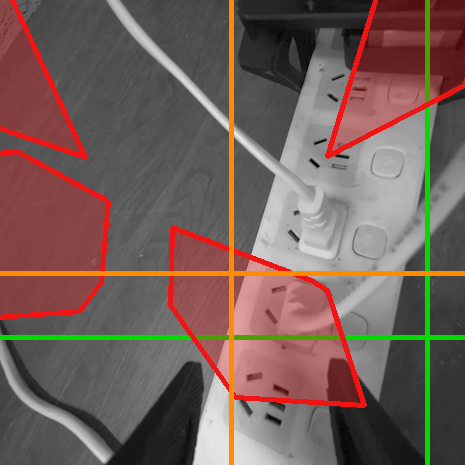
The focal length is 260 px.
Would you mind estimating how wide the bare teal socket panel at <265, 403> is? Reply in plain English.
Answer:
3.3 cm wide.
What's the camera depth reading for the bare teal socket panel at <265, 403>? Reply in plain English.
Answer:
12.1 cm, roughly.
